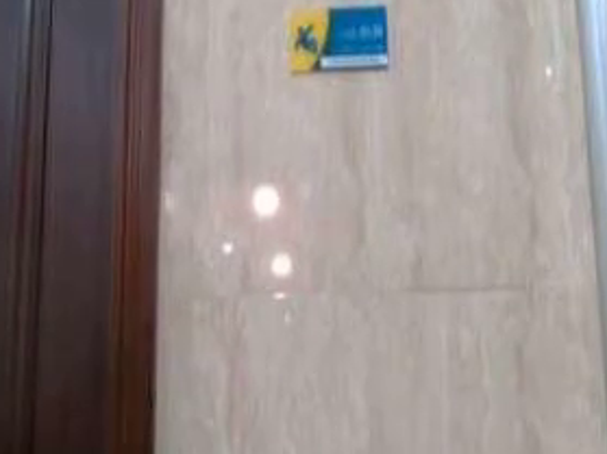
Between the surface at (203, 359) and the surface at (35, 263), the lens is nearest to the surface at (203, 359).
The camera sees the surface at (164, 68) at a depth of 85 cm.
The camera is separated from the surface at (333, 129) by 84 cm.
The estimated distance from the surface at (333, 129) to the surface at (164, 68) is 21 cm.
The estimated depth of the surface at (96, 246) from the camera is 91 cm.
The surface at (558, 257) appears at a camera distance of 81 cm.
